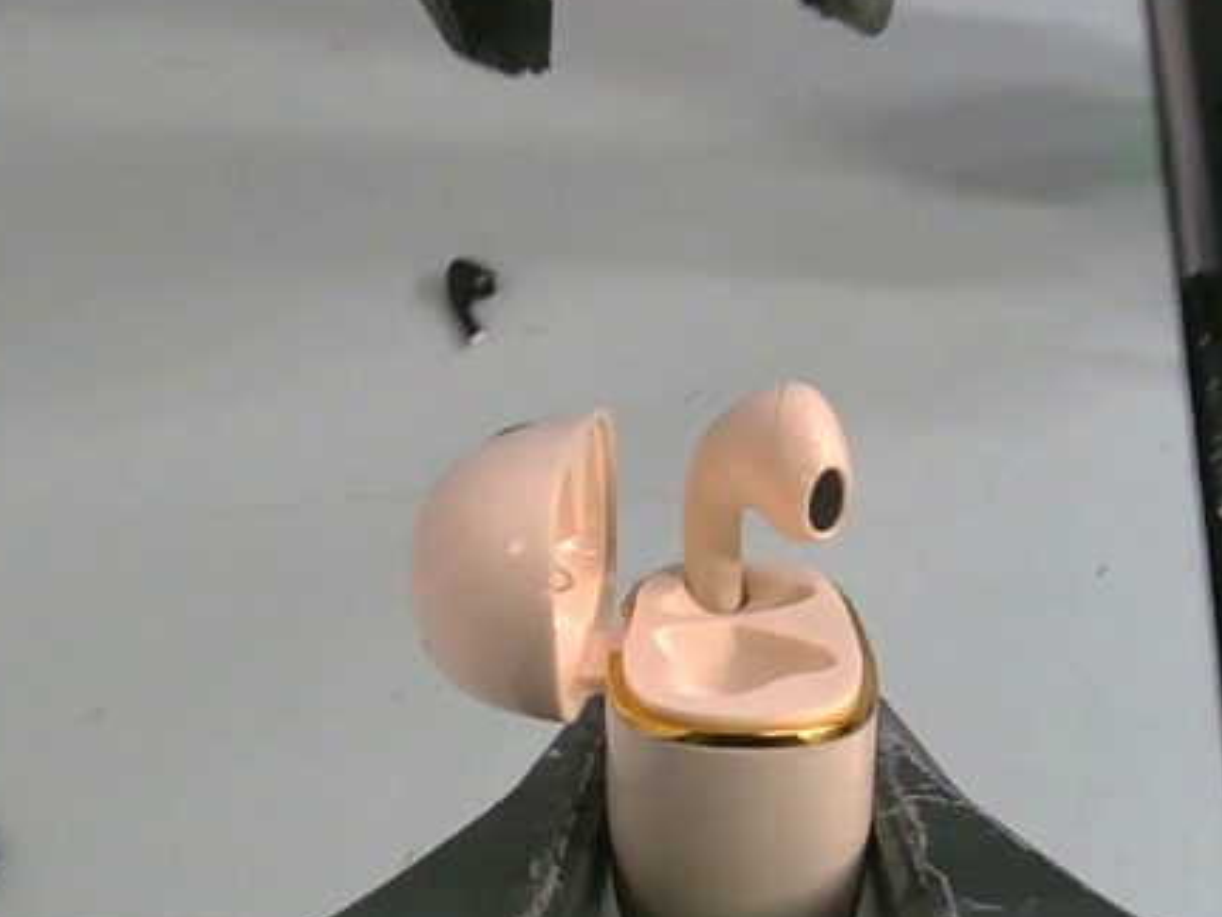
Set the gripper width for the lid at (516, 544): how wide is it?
0.015 m
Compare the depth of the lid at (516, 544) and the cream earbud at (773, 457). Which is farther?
I think the cream earbud.
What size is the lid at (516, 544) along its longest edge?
0.023 m end to end.
